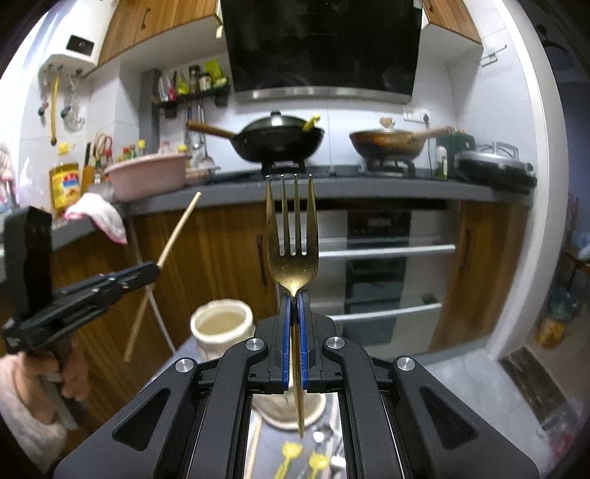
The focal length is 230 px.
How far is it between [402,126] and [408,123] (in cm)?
4.6

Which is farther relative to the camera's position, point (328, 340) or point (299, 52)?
point (299, 52)

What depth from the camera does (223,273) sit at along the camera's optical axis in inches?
25.73

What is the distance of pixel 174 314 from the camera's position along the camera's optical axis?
718 millimetres

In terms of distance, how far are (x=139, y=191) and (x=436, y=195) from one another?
0.839 metres

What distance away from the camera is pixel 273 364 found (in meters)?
0.073

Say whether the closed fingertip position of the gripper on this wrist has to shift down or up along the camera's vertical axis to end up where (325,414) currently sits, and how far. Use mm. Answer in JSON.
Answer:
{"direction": "down", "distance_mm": 216}

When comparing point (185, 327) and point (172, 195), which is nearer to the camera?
point (172, 195)

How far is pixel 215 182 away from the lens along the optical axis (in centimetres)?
68.3

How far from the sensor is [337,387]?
0.067 meters

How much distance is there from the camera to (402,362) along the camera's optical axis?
0.067m

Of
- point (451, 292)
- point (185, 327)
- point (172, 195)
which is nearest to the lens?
point (172, 195)

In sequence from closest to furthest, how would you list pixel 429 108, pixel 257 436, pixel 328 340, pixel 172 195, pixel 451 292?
pixel 328 340 → pixel 257 436 → pixel 172 195 → pixel 451 292 → pixel 429 108

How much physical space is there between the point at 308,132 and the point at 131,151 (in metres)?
0.772

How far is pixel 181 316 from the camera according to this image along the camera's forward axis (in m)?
0.720

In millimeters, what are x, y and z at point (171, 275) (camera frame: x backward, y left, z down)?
(-663, 407, 104)

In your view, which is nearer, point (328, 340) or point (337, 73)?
point (328, 340)

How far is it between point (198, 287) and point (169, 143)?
0.871m

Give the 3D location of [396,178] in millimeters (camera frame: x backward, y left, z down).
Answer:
(-561, -277, -178)

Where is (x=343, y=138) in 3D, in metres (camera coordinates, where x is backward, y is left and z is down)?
(-1.038, -0.239, -0.527)

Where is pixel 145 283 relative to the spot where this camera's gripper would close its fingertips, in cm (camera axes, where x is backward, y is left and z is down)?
(-4.4, 13.8, 0.0)

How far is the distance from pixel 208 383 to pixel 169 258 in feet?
2.254

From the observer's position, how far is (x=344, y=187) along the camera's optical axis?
54.1 centimetres

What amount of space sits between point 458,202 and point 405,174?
0.746ft

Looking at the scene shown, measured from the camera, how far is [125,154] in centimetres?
73.1

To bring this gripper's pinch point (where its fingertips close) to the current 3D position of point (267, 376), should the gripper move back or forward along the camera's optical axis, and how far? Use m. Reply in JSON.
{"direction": "back", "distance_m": 0.061}

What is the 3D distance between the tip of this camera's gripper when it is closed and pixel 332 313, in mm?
608
